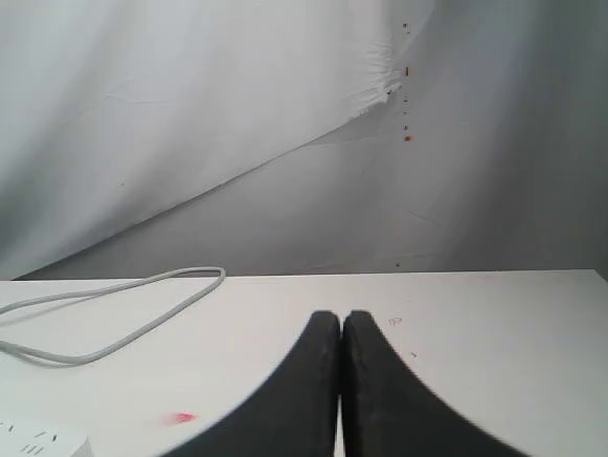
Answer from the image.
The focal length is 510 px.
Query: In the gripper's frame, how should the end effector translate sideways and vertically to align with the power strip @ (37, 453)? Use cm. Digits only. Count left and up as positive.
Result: +21.3, -20.8
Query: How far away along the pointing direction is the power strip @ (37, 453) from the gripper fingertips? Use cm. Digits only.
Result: 19.7
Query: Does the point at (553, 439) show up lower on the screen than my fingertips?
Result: yes
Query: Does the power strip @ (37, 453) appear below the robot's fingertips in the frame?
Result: yes
